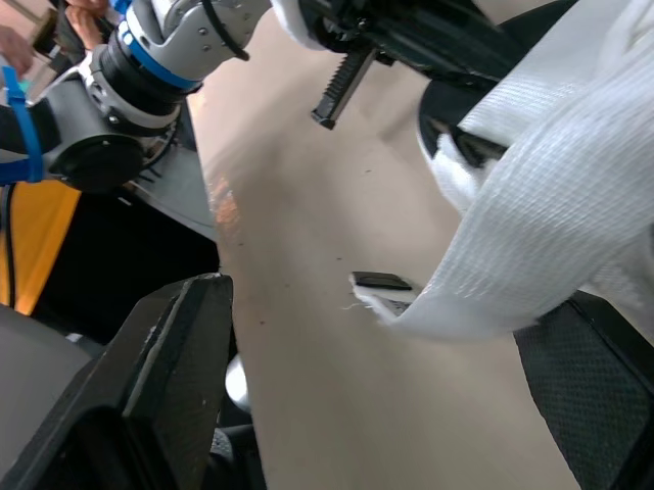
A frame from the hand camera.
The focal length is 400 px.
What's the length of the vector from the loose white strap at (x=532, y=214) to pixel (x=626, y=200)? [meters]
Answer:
around 0.013 metres
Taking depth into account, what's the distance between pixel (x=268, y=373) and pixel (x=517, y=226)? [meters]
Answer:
around 0.141 metres
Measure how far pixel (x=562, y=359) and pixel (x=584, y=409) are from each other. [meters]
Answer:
around 0.009 metres
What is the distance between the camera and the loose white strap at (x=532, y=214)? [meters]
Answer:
around 0.068 metres
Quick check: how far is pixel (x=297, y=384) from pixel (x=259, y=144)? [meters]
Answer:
around 0.193 metres
